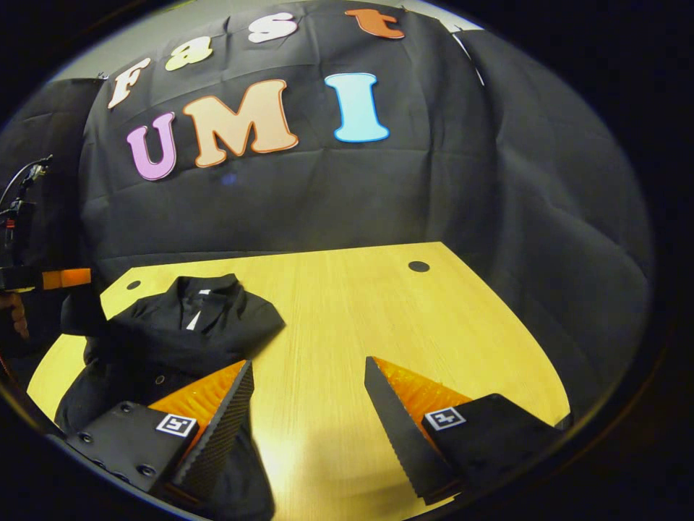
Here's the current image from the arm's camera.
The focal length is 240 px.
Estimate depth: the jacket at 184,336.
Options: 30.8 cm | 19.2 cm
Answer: 30.8 cm
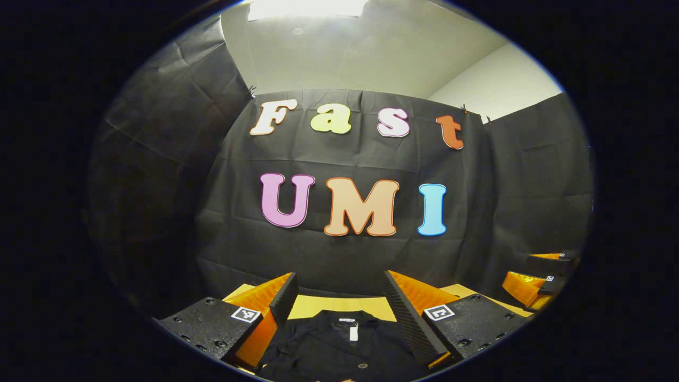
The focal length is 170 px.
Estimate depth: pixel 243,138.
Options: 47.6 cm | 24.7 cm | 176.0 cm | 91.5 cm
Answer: 91.5 cm
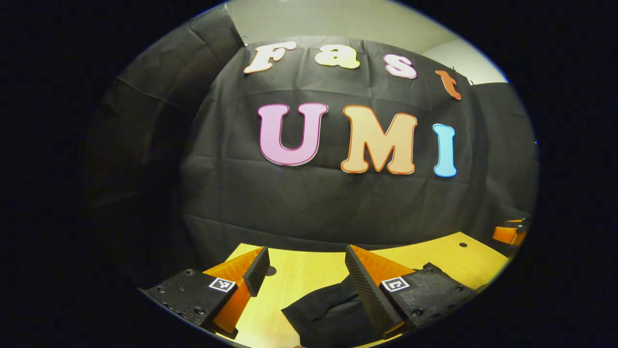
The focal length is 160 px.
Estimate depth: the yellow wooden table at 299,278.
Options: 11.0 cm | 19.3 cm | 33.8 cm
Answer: 33.8 cm
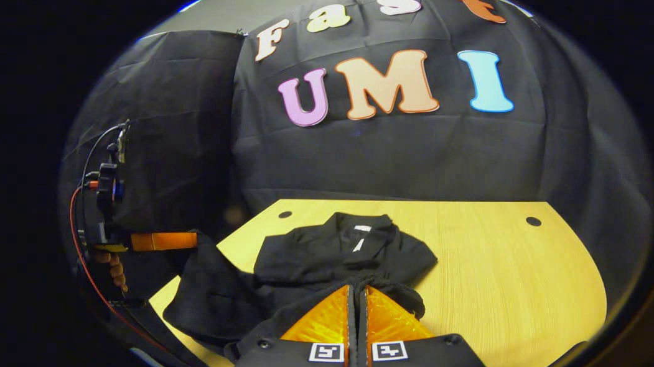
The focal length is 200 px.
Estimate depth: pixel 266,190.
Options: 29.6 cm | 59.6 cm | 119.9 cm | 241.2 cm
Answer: 119.9 cm
